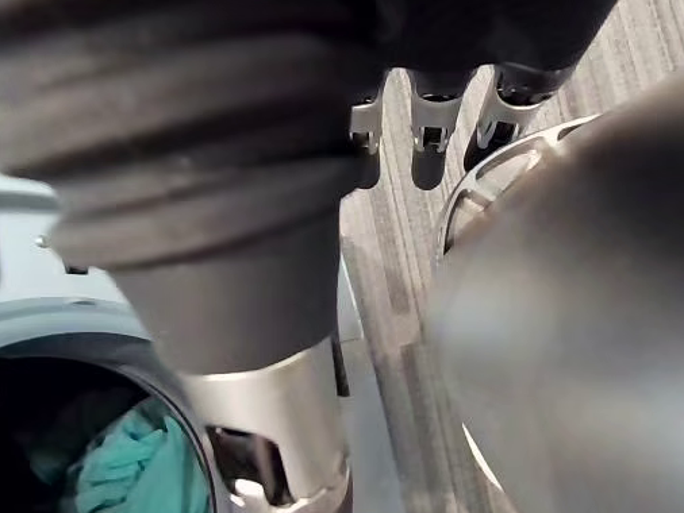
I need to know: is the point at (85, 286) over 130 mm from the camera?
yep

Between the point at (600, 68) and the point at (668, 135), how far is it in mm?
641 mm

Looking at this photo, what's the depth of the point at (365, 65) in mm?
60 mm

